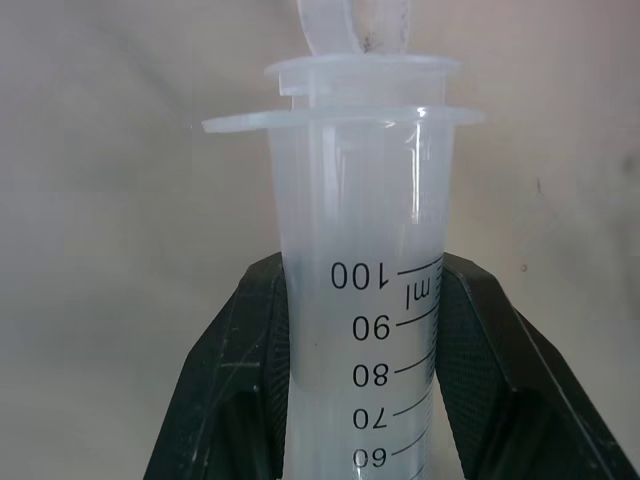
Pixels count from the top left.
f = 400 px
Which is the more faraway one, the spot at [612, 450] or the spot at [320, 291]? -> spot at [320, 291]
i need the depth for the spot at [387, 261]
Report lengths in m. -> 0.076
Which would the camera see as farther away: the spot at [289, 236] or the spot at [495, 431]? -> spot at [289, 236]
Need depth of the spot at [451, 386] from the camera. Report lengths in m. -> 0.082
